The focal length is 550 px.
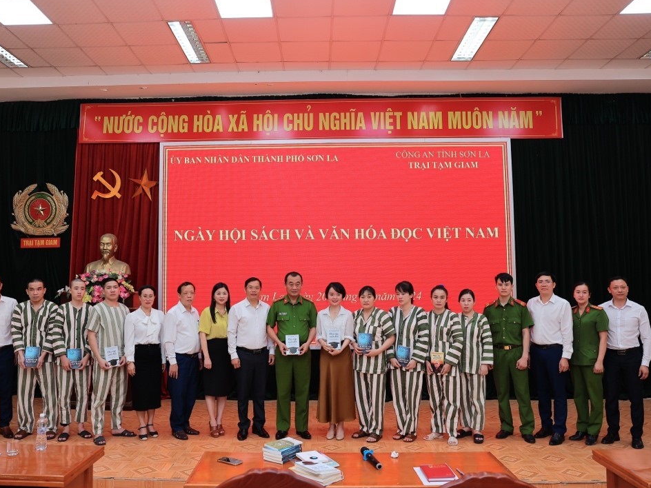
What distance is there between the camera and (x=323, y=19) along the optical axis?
5.01 metres

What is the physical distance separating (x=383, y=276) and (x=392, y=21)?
2.76 m

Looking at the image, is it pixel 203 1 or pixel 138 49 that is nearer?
pixel 203 1

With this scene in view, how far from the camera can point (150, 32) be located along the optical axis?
519 centimetres

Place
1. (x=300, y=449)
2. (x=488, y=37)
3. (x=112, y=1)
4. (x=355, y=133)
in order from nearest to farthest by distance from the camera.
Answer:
(x=300, y=449)
(x=112, y=1)
(x=488, y=37)
(x=355, y=133)

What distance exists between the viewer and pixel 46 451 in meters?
2.85

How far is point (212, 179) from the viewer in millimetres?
6510

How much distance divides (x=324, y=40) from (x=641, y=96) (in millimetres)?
4117

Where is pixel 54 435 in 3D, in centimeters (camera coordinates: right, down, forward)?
(-239, 169, 474)

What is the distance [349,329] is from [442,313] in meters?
0.81

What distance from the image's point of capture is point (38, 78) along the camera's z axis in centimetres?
620

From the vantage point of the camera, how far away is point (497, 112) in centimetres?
669

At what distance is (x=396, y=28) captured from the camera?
5237 mm

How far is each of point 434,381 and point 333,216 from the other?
2402 mm

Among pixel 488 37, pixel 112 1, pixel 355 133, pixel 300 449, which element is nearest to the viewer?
pixel 300 449

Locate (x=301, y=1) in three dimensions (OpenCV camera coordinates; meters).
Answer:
(-0.20, -2.07, 4.68)

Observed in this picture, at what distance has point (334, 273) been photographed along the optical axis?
21.1 feet

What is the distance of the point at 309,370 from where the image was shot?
16.0 feet

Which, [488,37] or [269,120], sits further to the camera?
[269,120]

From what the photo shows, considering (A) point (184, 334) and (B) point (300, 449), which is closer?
(B) point (300, 449)

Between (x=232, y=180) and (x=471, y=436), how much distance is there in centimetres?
378

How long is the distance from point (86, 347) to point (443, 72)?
15.5 ft

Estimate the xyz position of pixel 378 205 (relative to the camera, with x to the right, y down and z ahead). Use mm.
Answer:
(618, -451, 6534)
